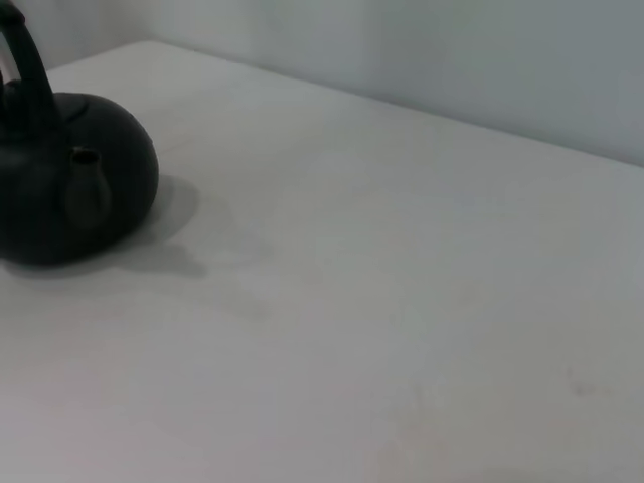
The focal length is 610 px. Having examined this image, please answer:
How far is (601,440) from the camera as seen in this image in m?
0.240

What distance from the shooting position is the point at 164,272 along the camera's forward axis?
14.81 inches

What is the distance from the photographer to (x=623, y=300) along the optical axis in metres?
0.301

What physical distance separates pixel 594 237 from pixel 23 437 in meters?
0.310

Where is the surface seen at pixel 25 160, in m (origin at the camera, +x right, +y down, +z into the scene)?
(-0.173, -0.047, 0.352)

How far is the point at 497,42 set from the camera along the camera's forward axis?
0.436 m

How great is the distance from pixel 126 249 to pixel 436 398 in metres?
0.236

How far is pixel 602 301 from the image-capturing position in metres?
0.303

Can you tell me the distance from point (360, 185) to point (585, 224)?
149mm

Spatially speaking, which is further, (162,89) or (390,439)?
(162,89)

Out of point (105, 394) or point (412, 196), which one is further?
point (412, 196)

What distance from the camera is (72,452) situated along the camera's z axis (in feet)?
0.893

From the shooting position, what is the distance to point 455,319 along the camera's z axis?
0.306 metres

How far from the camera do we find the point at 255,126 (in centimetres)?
54.2

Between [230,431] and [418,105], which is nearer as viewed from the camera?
[230,431]

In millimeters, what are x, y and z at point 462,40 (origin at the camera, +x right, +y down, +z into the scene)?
(100, -151, 457)

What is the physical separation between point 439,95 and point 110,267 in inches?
11.39

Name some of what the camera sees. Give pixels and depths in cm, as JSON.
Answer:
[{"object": "handle", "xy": [25, 65], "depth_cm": 33.8}]
